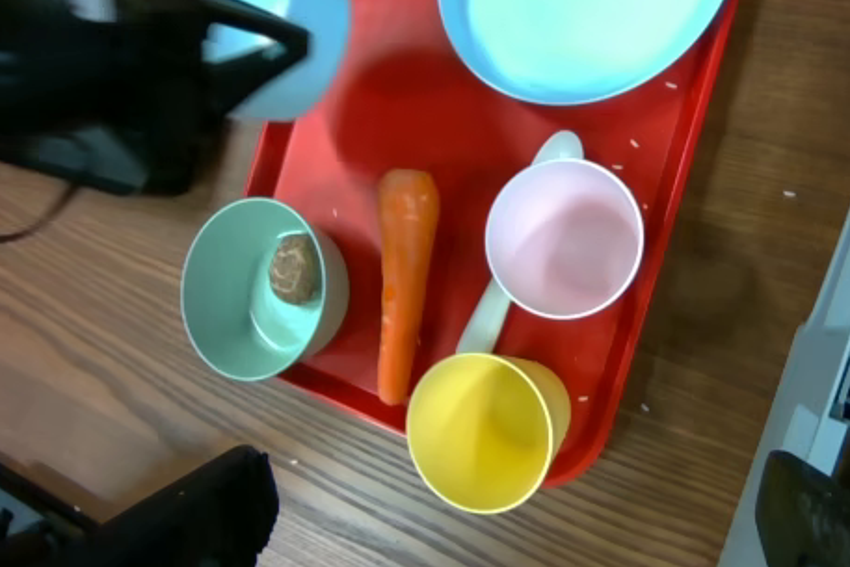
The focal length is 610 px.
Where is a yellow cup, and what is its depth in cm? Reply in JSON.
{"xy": [488, 408], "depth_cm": 35.7}
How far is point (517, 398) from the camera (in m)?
0.360
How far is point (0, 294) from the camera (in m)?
0.544
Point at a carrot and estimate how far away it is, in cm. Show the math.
Position in the image: (410, 201)
Edge pixels: (408, 170), (408, 393)
Span in pixels = 393 − 170 = 223 px
Physical span ≈ 14.3 cm
Depth = focal length × physical span / span in pixels = 610 × 14.3 / 223 = 39.1 cm
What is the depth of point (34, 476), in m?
0.510
